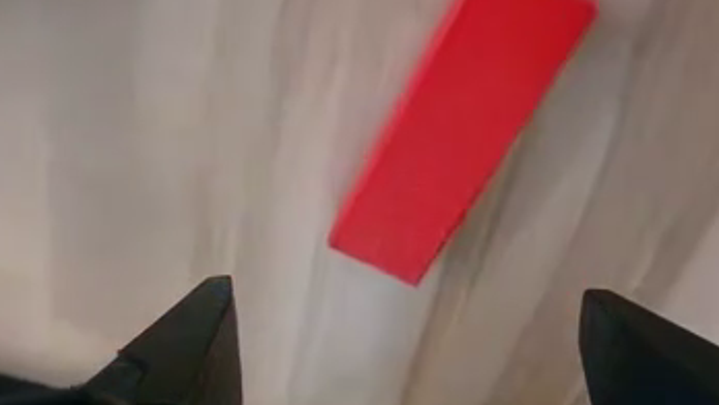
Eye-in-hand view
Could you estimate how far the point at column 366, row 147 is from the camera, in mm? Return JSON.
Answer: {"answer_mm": 180}
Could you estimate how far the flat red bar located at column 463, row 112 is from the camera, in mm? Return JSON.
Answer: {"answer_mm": 157}
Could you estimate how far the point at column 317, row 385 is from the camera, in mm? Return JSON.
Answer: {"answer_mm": 228}
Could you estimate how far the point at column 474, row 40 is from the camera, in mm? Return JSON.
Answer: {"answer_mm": 148}
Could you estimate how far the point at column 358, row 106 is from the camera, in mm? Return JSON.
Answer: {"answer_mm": 174}
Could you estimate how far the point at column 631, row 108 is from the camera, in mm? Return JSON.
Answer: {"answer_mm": 163}
